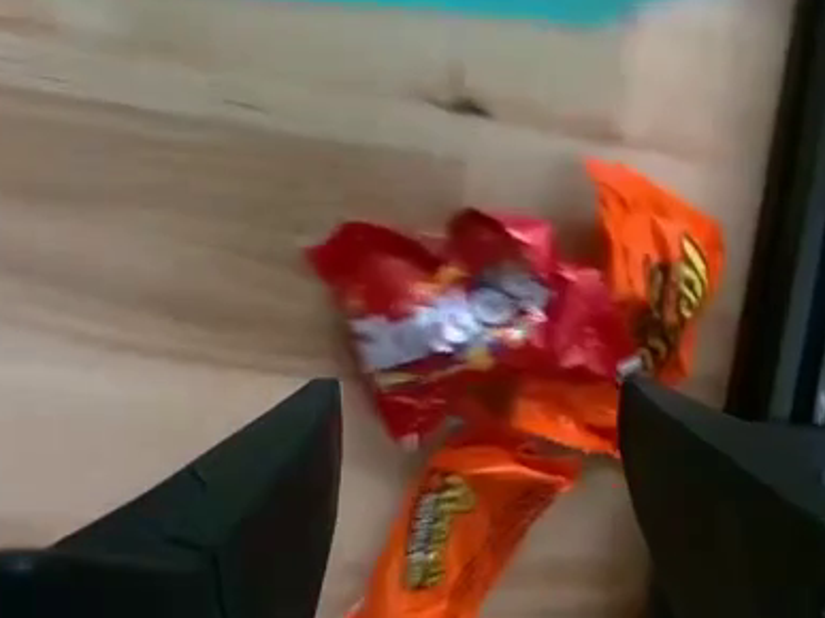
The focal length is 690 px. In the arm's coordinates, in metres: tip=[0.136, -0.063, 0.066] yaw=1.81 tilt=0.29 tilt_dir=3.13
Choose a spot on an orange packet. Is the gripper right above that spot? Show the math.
Orange packet: pixel (484, 489)
Where the gripper would land: (449, 344)
Error right in the image ≈ 0.011 m
Error up in the image ≈ -0.040 m
Image right, in the arm's axes = (cos(yaw), sin(yaw)) = (cos(1.81), sin(1.81)) = (-0.237, 0.972)
Image up, in the arm's axes = (-sin(yaw), cos(yaw)) = (-0.972, -0.237)
Move = error right × image right + error up × image up = 0.011 × (-0.237, 0.972) + (-0.040) × (-0.972, -0.237) = (0.036, 0.020) m
New position = tip + move = (0.136, -0.063) + (0.036, 0.020) = (0.172, -0.043) m
Length of the move = √(0.036² + 0.020²) = 0.041 m
Lined up (within 0.02 m)? 0.041 ≥ 0.02, so no
